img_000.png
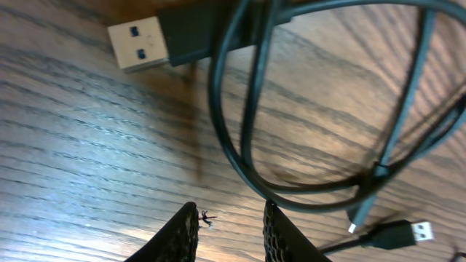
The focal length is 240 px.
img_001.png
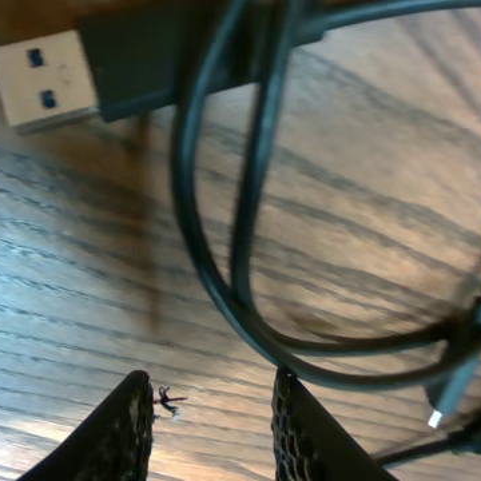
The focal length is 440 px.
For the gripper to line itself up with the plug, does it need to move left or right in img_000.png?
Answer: Left.
